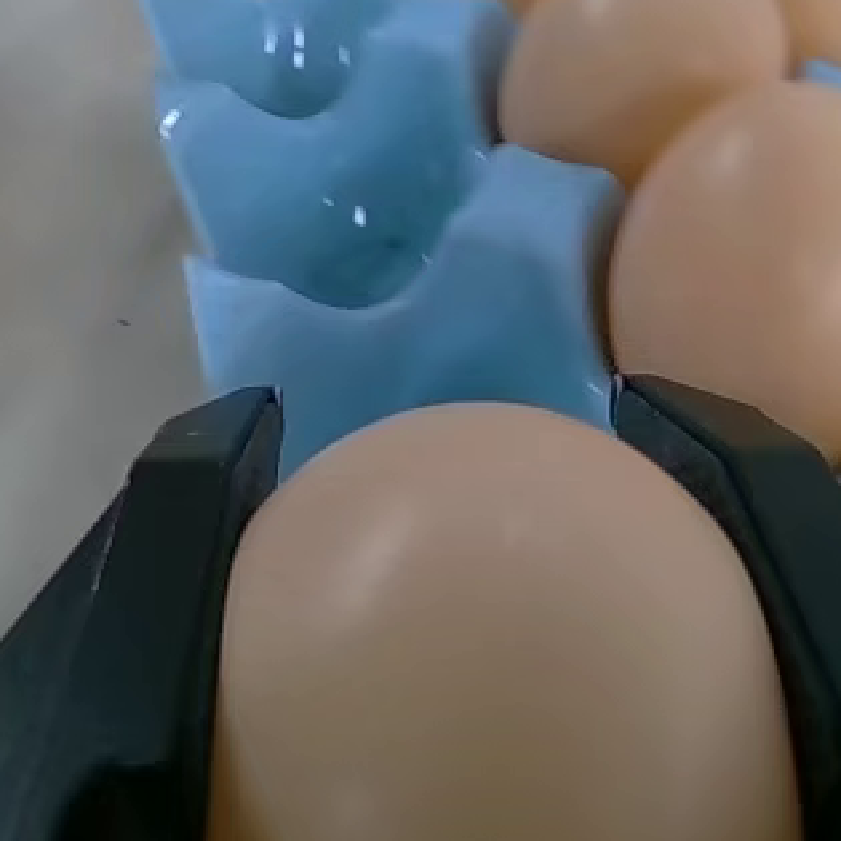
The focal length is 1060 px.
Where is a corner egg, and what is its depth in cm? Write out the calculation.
Pixel: (503, 740)
Endpoints: (220, 690), (778, 690)
Apparent size = 778 - 220 = 558 px
True size: about 3.3 cm
Depth = focal length * true size / apparent size = 1060 * 3.3 / 558 = 6.3 cm
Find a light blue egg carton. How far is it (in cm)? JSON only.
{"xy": [343, 206], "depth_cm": 16.7}
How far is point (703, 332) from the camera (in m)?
0.115
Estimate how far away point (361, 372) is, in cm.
13.4
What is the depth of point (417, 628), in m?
0.061
